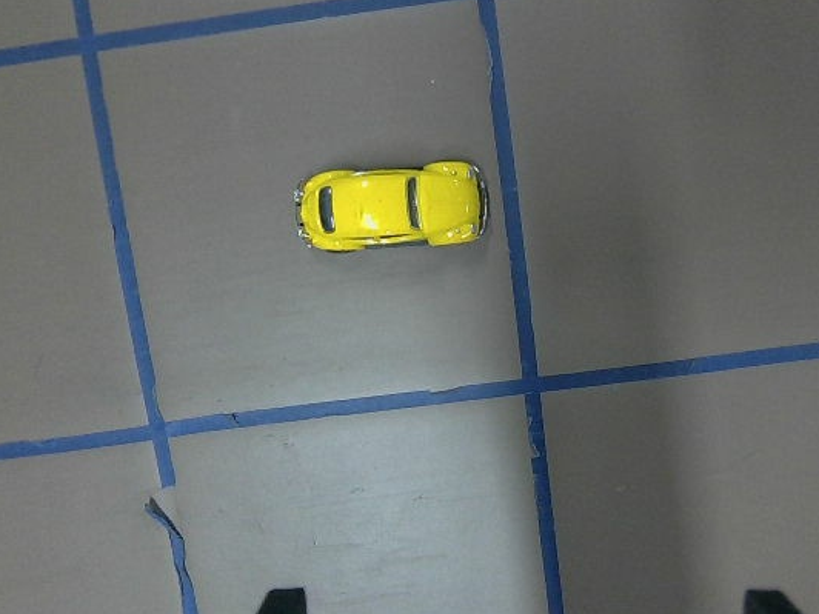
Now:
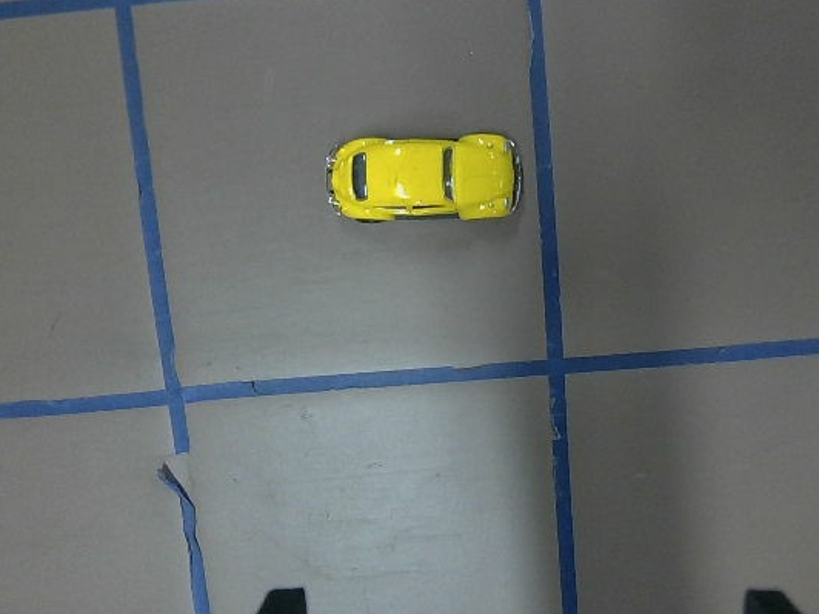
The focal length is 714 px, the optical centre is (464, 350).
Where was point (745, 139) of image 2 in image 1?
[707, 153]
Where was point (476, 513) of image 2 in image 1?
[460, 533]
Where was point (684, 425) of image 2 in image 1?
[661, 438]
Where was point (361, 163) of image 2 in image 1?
[327, 197]
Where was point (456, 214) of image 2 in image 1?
[425, 241]
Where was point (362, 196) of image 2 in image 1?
[329, 228]
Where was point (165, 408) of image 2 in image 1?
[150, 443]
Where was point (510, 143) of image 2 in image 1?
[474, 169]
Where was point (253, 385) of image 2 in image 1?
[234, 417]
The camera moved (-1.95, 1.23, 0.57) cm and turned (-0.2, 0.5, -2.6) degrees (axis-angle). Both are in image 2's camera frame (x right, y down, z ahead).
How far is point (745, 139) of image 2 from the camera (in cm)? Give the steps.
Same point in image 1: (707, 153)
Lens distortion: small
With the camera's turn undone = (707, 153) rotated by (0.2, -0.5, 2.6) degrees = (709, 162)
Shift in x = 709 - 745 = -36 px
Pixels from centre = 709 - 464 = 245 px
Depth = (focal length · move right - pixels from centre · move ahead) / shift = (714 · (-1.95) - 245 · 0.57) / (-36) = (-1392.3 - 139.65) / (-36) = -1531.95 / (-36) = 42.6 cm
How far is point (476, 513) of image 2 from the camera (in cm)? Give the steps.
Same point in image 1: (460, 533)
Lens distortion: small
With the camera's turn undone = (460, 533) rotated by (0.2, -0.5, 2.6) degrees = (446, 530)
Shift in x = 446 - 476 = -30 px
Pixels from centre = 446 - 464 = -18 px
Depth = (focal length · move right - pixels from centre · move ahead) / shift = (714 · (-1.95) - (-18) · 0.57) / (-30) = (-1392.3 - (-10.26)) / (-30) = -1382.04 / (-30) = 46.1 cm
